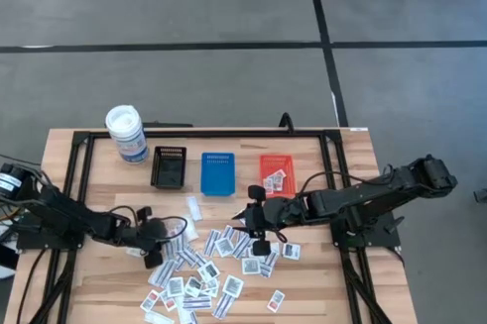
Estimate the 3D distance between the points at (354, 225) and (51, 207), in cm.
80.6
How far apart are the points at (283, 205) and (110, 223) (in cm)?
44.8
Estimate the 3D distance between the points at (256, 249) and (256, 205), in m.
0.117
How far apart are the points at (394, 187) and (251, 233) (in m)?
0.354
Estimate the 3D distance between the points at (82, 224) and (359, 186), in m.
0.666
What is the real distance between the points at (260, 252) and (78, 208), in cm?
47.0
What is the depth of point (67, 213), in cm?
75.0
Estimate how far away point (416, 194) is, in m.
0.697
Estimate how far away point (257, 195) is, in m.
0.857
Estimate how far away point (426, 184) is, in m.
0.698
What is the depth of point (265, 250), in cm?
82.9
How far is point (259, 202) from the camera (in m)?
0.871
